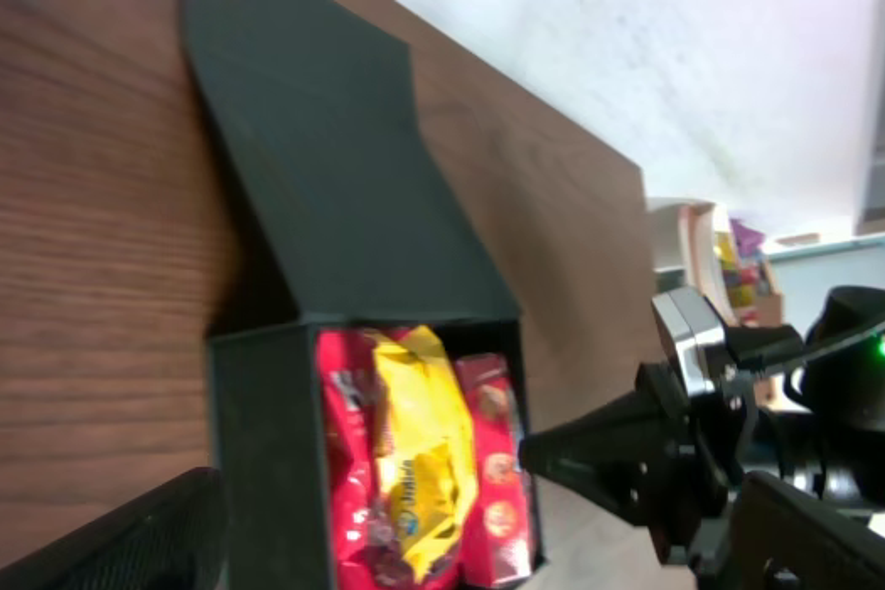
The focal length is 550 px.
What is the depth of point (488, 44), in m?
0.563
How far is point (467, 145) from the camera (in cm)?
53.1
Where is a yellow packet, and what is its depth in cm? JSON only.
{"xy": [425, 452], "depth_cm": 27.5}
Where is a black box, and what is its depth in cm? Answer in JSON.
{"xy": [373, 253], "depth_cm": 30.9}
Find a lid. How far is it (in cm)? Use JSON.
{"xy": [300, 69], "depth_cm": 36.1}
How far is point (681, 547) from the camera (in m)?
0.277
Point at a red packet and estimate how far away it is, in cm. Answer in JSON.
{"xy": [496, 541], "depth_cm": 33.4}
